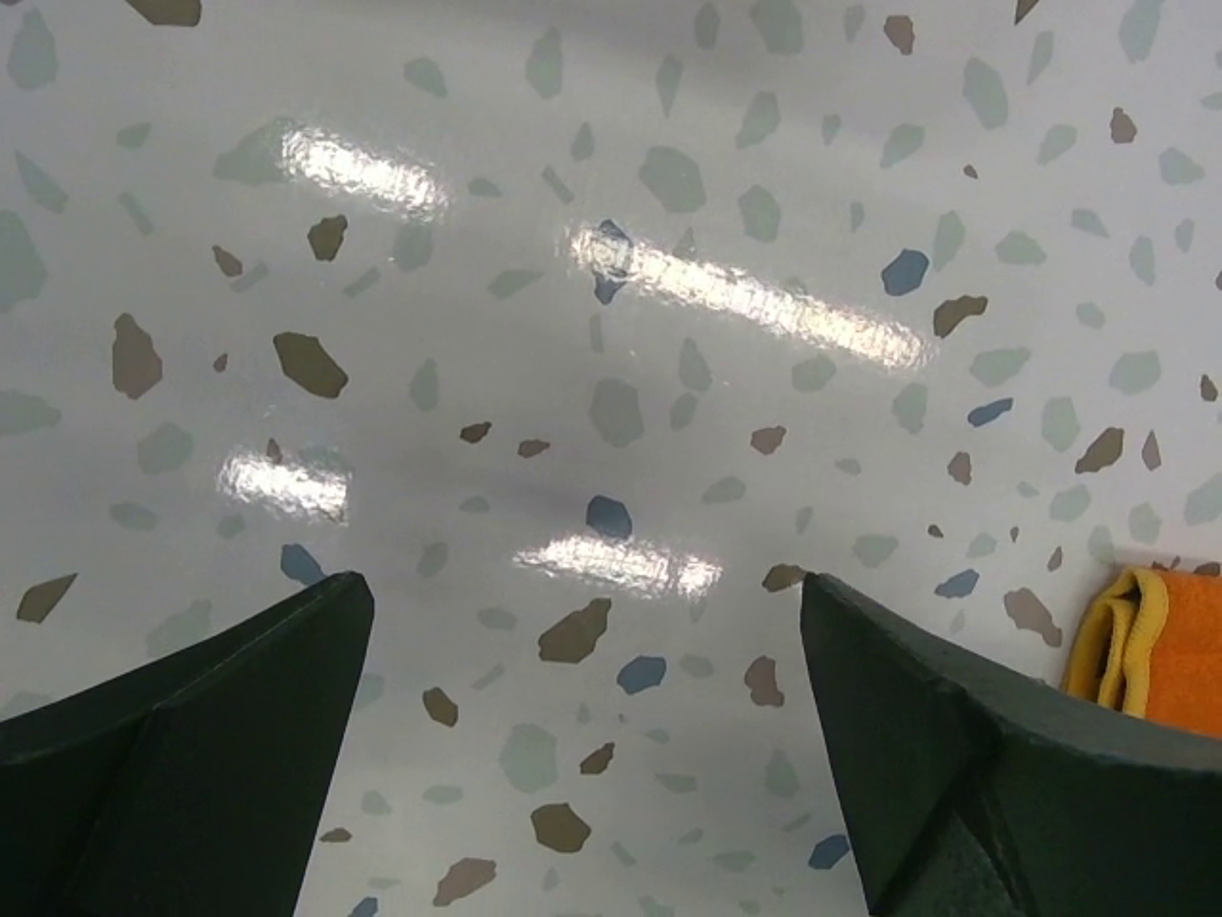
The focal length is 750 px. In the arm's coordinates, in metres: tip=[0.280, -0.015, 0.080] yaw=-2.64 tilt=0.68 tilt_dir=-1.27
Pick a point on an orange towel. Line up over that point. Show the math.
Orange towel: pixel (1148, 648)
Where the gripper would land: (553, 507)
Gap right in the image ≈ 0.193 m
Gap up in the image ≈ -0.051 m
Image right, in the arm's axes = (cos(yaw), sin(yaw)) = (cos(-2.64), sin(-2.64)) = (-0.877, -0.481)
Image up, in the arm's axes = (-sin(yaw), cos(yaw)) = (0.481, -0.877)
Move = gap right × image right + gap up × image up = 0.193 × (-0.877, -0.481) + (-0.051) × (0.481, -0.877) = (-0.194, -0.048) m
New position = tip + move = (0.280, -0.015) + (-0.194, -0.048) = (0.086, -0.063) m
Distance to move = √((-0.194)² + (-0.048)²) = 0.200 m
Lined up before the move (within 0.02 m)? 0.200 ≥ 0.02, so no
